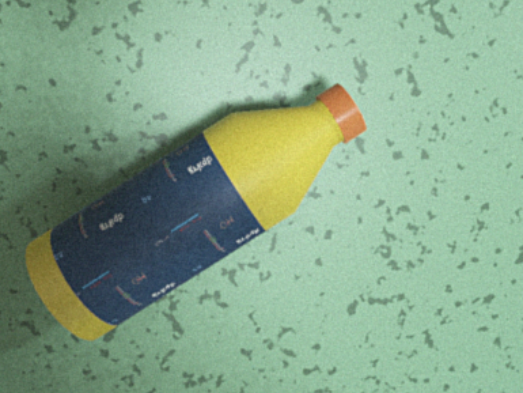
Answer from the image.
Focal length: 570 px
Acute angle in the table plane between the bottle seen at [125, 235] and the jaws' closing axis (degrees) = 33
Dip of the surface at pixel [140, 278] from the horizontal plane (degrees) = 18
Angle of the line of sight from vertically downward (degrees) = 14
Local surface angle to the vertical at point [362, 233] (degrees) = 90
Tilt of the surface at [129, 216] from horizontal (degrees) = 36
